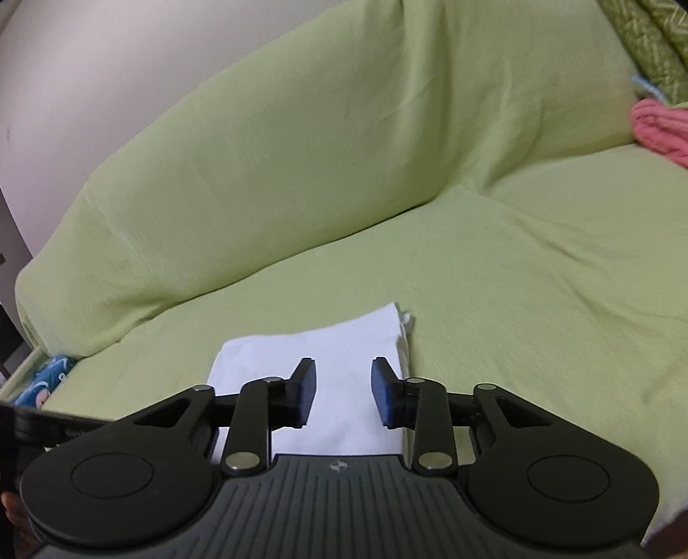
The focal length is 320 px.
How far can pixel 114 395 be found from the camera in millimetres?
544

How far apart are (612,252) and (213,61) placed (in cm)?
92.6

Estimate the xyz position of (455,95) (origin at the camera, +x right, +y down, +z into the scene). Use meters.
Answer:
(0.202, -0.336, 0.498)

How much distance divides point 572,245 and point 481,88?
338 millimetres

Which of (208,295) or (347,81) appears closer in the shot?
(347,81)

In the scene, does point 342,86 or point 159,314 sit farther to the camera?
point 159,314

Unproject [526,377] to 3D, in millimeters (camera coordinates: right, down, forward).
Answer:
(150, 80, 229)

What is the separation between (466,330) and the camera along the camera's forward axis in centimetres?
30.8

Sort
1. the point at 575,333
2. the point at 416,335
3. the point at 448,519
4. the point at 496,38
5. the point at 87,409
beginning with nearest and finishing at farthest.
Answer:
the point at 448,519 → the point at 575,333 → the point at 416,335 → the point at 496,38 → the point at 87,409

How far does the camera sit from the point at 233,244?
0.65 metres

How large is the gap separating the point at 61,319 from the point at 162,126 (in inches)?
31.45

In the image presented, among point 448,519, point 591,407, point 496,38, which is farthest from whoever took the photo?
point 496,38

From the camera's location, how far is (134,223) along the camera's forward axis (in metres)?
0.64

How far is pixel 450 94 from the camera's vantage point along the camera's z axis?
1.638 ft

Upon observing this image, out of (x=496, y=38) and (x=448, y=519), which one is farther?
(x=496, y=38)

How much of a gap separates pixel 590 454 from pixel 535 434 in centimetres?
1.5

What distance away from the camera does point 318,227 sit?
0.64m

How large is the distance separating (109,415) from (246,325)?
35.8 centimetres

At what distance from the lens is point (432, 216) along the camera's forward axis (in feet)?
1.90

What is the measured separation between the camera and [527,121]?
18.72 inches

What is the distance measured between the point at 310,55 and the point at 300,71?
0.04m

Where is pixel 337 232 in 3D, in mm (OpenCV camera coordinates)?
(-12, -94, 647)

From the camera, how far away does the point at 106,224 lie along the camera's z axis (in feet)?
2.13
